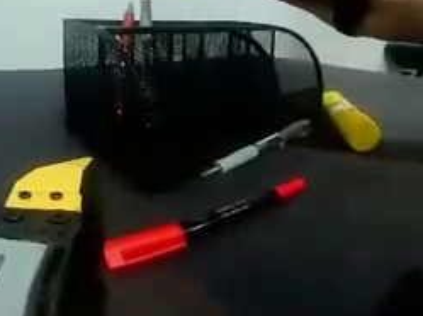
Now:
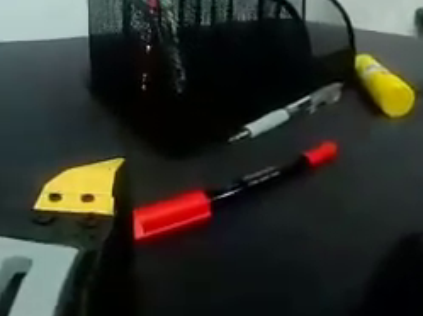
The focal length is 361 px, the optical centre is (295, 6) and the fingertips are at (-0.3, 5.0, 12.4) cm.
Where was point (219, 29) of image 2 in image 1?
[191, 65]
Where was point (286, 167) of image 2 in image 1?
[257, 200]
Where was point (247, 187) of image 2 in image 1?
[220, 219]
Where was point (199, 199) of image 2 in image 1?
[174, 230]
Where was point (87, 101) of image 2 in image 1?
[63, 135]
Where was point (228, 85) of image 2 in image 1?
[199, 120]
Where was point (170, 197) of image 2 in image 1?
[145, 228]
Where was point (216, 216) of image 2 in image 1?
[191, 247]
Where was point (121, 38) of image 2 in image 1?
[96, 71]
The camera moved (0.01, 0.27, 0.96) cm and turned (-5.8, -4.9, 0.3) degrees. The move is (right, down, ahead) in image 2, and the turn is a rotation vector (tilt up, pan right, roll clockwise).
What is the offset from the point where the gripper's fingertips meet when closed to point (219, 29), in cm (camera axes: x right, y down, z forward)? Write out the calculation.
In image 1: (191, 65)
Lens distortion: small
With the camera's turn undone = (191, 65) rotated by (5.8, 4.9, -0.3) degrees = (225, 28)
Shift in x = 225 − 219 = 6 px, too small to triangulate
Depth by eye ≈ 31.9 cm
Right of the camera = (x − centre x) × depth ÷ focal length = (219 − 295) × 31.9 ÷ 361 = -6.7 cm
Down from the camera = (y − centre y) × depth ÷ focal length = (29 − 6) × 31.9 ÷ 361 = 2.0 cm
Offset = (right, down, depth) − fingertips = (-6.7, 2.0, 31.9) − (-0.3, 5.0, 12.4) = (-6.4, -3.0, 19.5) cm
Between the fingers? no
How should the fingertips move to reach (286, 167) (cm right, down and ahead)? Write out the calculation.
In image 1: (257, 200)
Lens distortion: too large to triangulate
Depth by eye ≈ 18.6 cm
Right of the camera ≈ -0.5 cm
Down from the camera ≈ 8.9 cm
Offset = (right, down, depth) − fingertips = (-0.5, 8.9, 18.6) − (-0.3, 5.0, 12.4) = (-0.2, 3.9, 6.2) cm
Between the fingers? no
